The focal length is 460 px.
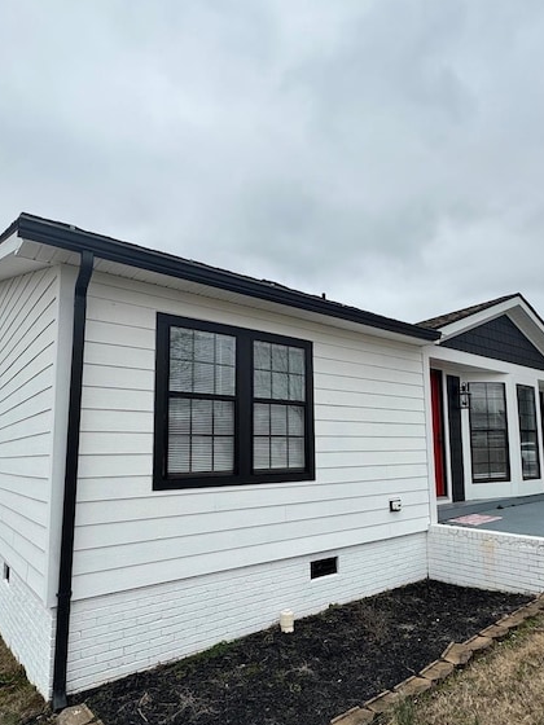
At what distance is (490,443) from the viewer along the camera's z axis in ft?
24.6

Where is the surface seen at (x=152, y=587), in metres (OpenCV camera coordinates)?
(-0.92, 1.74, 3.48)

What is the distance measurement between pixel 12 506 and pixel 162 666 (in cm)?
221

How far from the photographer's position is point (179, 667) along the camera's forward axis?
3421mm

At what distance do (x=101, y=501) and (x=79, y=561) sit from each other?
1.37 feet

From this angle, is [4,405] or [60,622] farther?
[4,405]

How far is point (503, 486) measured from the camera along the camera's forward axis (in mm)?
7443

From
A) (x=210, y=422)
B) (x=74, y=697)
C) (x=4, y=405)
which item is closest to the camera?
(x=74, y=697)

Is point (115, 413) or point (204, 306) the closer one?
point (115, 413)

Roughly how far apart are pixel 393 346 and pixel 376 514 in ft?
6.77

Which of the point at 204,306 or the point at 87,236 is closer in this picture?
the point at 87,236

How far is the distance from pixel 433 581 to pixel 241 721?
3.53 meters

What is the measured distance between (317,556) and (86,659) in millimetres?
2260

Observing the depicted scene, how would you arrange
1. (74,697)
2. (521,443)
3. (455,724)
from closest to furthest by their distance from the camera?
(455,724), (74,697), (521,443)

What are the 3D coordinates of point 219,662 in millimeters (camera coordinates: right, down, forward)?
(-411, 2387, 3491)

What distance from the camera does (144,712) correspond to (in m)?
2.81

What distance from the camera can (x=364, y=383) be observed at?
5297mm

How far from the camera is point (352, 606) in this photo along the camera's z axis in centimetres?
463

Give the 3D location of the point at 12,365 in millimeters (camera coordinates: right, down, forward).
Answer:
(-2775, 65, 5189)

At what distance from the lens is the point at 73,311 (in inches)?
138

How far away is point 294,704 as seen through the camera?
2781mm

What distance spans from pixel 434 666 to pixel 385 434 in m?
2.68

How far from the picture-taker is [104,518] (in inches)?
131
